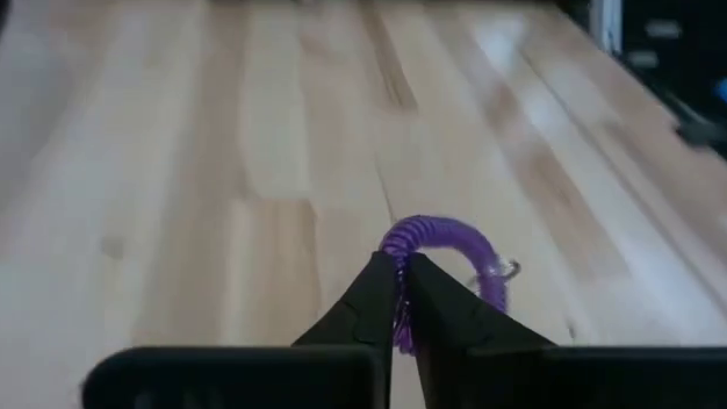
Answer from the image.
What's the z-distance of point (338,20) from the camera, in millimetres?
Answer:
Maybe 370mm.
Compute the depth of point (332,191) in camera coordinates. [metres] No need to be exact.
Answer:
Approximately 0.23m.
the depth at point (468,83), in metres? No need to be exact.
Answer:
Estimated at 0.32m.
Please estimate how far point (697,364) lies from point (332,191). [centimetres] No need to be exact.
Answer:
About 20cm, straight-line.
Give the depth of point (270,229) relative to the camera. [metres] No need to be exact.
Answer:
It's roughly 0.20m from the lens.
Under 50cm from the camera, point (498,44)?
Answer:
yes
